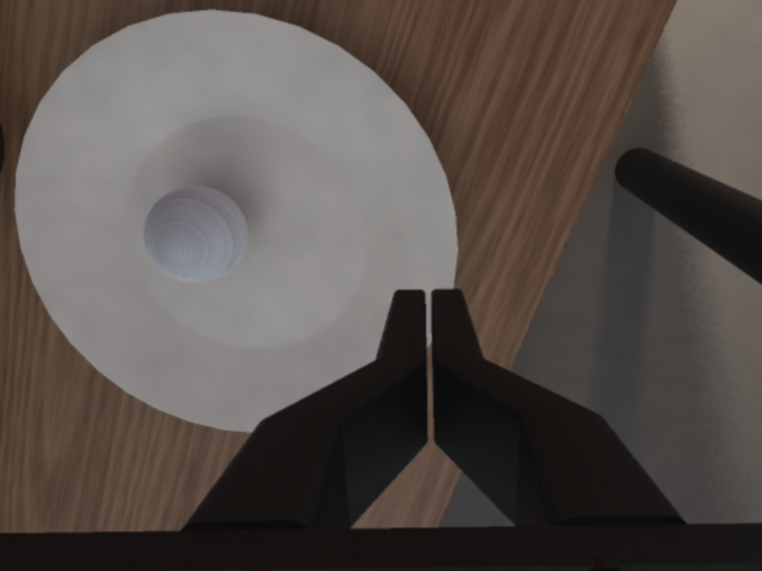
Operator: Lateral offset, tool tip to the plate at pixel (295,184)? Answer in a sentence.
Robot: The lateral move that lines the hand up with the plate is 8.0 cm left.
Operator: What direction, left or right, puts the gripper in line with the ball? Answer in a sentence.
Robot: The side of the gripper that the ball is on is the left.
Operator: Looking at the wrist camera feed, what's the up/down separation between the spot at pixel (21,23) and the gripper's pointing line? Answer in a sentence.
Robot: In the wrist camera image, the vertical offset of the spot at pixel (21,23) from the gripper's pointing line is 7.2 cm up.
Operator: Distance between end-effector fingertips and the spot at pixel (300,300)? Answer in a sentence.
Robot: The distance from the fingertips to the spot at pixel (300,300) is 26.4 cm.
Operator: Compared with the jaws, is the spot at pixel (21,23) on the left or the right? Answer in a sentence.
Robot: The spot at pixel (21,23) is positioned to the gripper's left.
